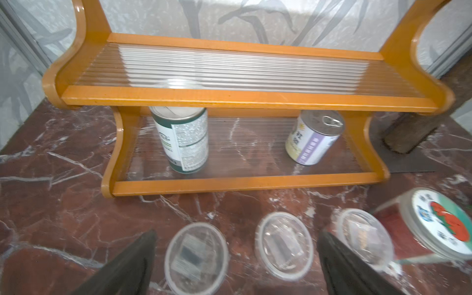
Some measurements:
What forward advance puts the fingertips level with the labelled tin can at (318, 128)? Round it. ~0.19 m.
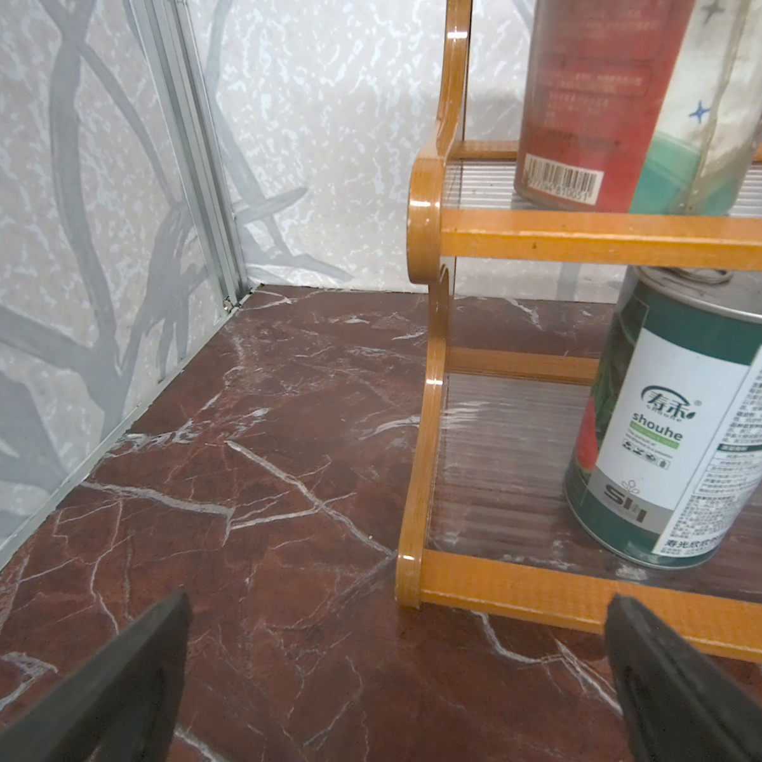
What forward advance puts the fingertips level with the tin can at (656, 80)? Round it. ~0.08 m.
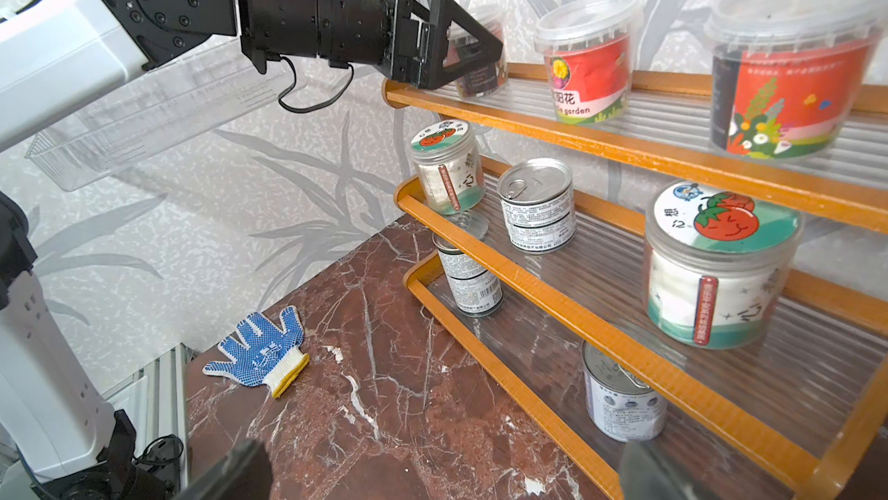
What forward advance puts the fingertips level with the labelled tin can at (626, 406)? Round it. ~0.17 m.
